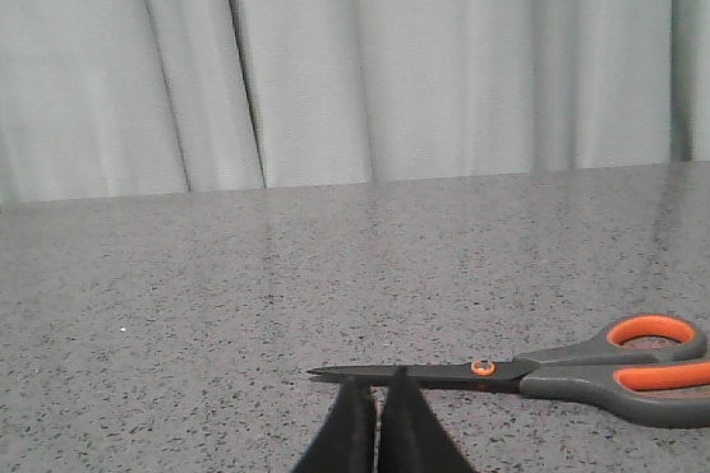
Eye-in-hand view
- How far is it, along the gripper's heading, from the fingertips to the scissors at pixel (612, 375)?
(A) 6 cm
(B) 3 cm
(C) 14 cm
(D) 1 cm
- C
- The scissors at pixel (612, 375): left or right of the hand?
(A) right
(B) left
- A
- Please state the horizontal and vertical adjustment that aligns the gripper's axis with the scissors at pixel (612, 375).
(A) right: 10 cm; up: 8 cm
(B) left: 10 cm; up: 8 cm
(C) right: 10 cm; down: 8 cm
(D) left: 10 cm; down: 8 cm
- C
